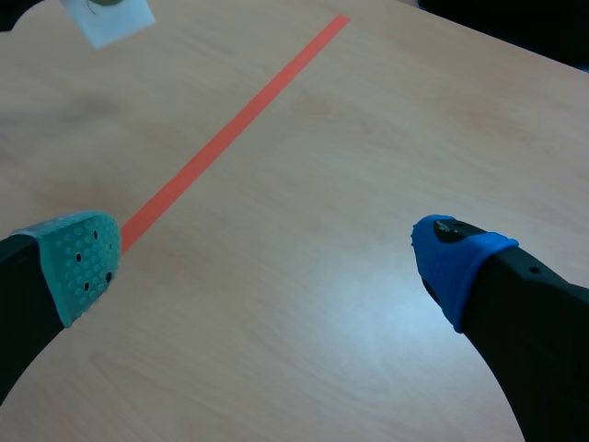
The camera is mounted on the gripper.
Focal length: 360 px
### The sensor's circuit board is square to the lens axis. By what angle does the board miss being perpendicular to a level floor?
about 59°

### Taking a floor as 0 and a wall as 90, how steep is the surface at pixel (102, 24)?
about 67°

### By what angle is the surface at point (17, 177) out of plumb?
about 90°

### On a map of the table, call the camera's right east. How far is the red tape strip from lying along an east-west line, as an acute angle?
about 59°

